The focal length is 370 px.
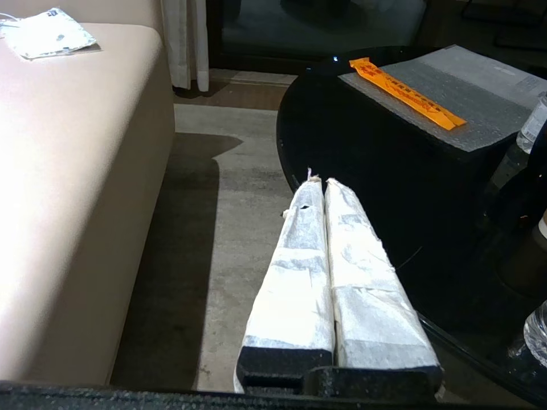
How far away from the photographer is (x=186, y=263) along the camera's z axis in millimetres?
901

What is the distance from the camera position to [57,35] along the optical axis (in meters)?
0.69

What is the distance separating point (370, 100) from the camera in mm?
683

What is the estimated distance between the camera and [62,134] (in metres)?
0.52

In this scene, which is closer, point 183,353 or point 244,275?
point 183,353

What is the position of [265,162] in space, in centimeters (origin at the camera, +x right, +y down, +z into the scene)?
(-2.4, -13.9, 121.7)

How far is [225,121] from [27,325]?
3.649 feet

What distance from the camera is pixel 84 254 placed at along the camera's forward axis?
43.2cm

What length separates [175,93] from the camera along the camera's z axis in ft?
4.83

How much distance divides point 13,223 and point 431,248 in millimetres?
467

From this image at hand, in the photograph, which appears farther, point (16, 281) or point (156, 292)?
point (156, 292)

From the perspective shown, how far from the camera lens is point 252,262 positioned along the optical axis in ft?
3.02

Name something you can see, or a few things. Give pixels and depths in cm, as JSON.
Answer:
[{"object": "beige cushioned sofa", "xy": [37, 171], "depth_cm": 46.2}]

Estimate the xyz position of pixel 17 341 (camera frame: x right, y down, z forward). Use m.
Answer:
(-0.225, 0.121, 0.328)

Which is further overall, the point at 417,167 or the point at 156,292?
the point at 156,292

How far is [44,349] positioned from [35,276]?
0.07m

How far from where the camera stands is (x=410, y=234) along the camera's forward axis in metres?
0.44

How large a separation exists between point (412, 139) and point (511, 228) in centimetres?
21.0
